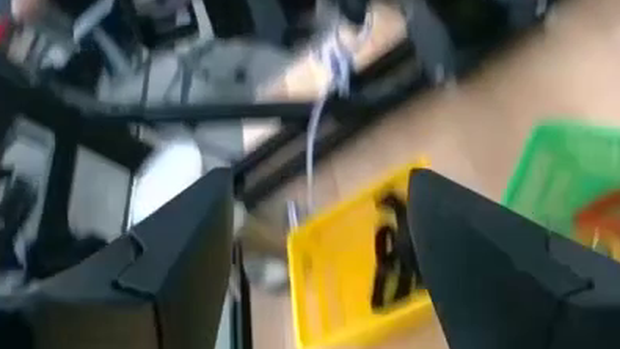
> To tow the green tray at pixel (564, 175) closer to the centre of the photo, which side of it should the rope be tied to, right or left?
Left
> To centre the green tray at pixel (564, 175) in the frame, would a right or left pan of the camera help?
Right
